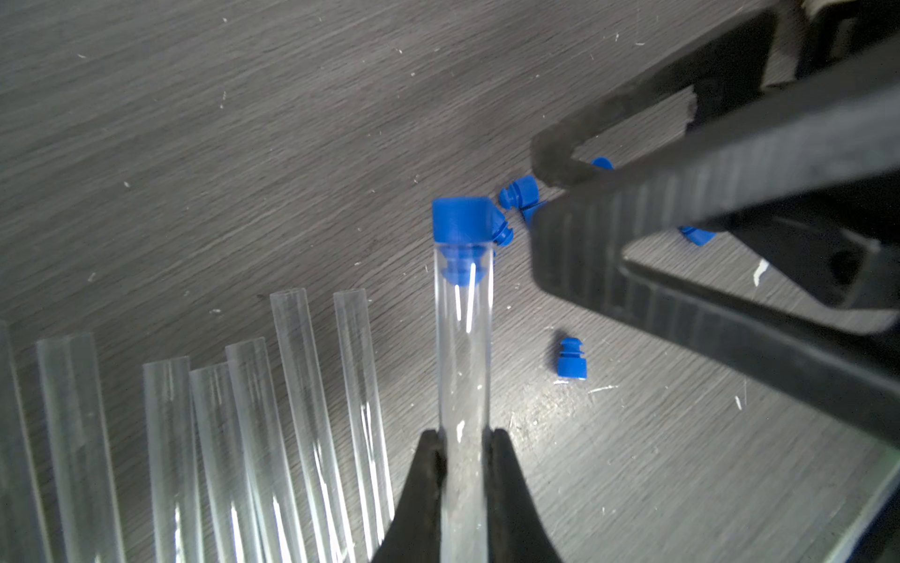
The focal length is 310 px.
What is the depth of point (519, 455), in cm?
17.4
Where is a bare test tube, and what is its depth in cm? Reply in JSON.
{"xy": [288, 301], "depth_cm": 15.8}
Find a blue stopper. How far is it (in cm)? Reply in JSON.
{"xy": [573, 364], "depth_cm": 17.1}
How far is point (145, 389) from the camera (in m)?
0.14
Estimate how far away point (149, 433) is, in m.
0.14
